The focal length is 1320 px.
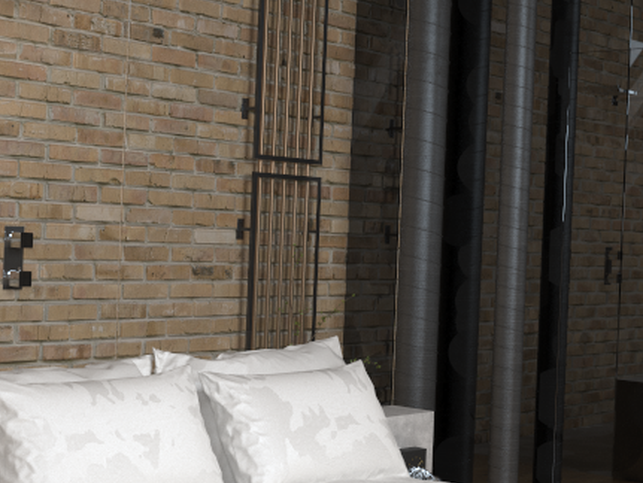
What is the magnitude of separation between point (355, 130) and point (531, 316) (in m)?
1.39

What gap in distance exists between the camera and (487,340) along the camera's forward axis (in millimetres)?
6045

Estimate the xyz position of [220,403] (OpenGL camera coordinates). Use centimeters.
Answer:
(-30, -48, -391)

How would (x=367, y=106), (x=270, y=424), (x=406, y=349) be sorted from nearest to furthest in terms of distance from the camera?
(x=270, y=424)
(x=367, y=106)
(x=406, y=349)

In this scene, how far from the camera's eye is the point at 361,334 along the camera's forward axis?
5106 mm

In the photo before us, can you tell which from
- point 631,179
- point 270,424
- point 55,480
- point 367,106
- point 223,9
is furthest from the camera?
point 631,179

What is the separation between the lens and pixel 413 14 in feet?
19.8

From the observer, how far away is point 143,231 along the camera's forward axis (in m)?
4.28

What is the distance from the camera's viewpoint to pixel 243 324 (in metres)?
4.63

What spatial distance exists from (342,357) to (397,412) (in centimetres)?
30

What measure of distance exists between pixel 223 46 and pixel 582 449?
8.03ft

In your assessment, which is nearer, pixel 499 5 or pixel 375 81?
pixel 375 81

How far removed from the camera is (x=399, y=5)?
5209 mm

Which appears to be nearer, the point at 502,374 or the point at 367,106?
the point at 367,106

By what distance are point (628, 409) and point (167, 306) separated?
7.26 feet

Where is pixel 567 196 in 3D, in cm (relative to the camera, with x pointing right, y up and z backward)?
(108, 20, -578)

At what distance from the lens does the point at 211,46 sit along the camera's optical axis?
4472 millimetres

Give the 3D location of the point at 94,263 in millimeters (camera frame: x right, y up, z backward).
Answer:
(-705, -67, -4139)

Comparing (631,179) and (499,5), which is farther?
(499,5)

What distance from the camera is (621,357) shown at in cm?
558

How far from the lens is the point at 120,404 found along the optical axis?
11.6 ft

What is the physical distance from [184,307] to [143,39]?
0.89m

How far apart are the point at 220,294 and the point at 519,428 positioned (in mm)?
1819
